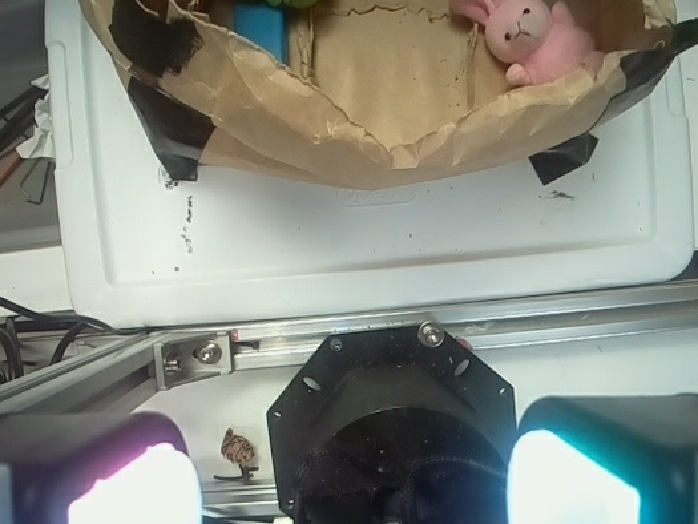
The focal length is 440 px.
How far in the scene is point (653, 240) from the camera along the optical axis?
0.29 m

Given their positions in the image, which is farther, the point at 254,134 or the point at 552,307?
the point at 552,307

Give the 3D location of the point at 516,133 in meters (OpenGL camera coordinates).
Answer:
(0.063, 0.049, -0.168)

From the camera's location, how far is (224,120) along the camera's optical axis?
0.18 m

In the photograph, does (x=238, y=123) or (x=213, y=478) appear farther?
(x=213, y=478)

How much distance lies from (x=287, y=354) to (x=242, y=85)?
0.19m

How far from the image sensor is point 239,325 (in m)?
0.30

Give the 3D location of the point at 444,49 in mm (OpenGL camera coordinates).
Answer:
(63, 139, -290)

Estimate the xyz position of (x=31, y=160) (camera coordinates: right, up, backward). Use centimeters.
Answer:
(-26.3, 8.6, -34.7)

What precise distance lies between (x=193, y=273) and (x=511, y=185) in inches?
8.69

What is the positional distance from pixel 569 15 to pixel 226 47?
0.21 meters

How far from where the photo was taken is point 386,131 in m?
0.29

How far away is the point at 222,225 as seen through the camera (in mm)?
295

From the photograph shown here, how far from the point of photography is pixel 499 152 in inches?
6.83

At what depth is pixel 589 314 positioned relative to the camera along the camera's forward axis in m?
0.29

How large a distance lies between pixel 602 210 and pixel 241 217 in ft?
0.80

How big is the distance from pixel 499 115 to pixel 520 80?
0.13 meters

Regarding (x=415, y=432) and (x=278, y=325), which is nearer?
(x=415, y=432)

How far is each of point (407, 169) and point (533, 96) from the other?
0.05 metres

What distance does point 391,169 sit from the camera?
0.16 meters

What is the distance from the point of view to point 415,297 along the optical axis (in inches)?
11.54
